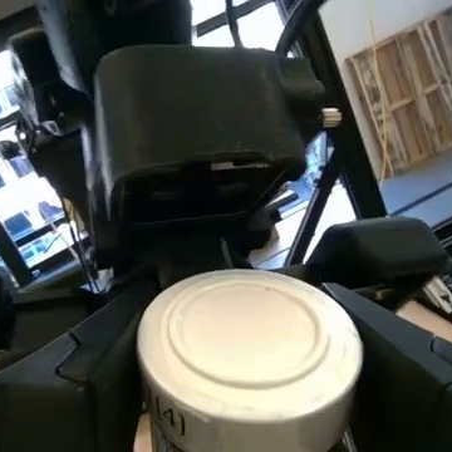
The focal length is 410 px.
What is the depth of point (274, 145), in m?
0.099
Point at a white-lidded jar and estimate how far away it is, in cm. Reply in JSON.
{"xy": [247, 333], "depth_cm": 7.9}
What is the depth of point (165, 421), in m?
0.073
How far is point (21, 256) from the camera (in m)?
1.092
